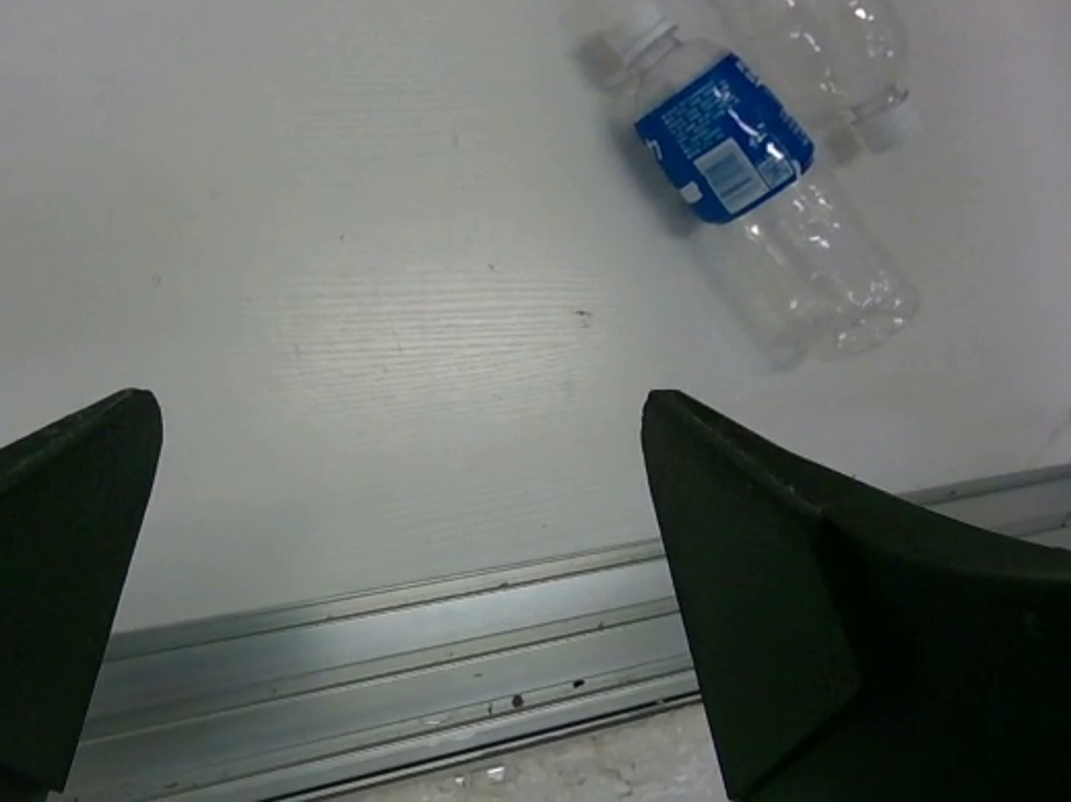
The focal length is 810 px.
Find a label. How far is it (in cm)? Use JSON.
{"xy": [725, 141], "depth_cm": 38.8}
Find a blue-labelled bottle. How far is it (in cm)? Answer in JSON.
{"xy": [812, 285], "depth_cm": 46.0}
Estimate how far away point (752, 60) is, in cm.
46.8
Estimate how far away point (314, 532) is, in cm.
35.5
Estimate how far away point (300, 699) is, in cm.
34.4
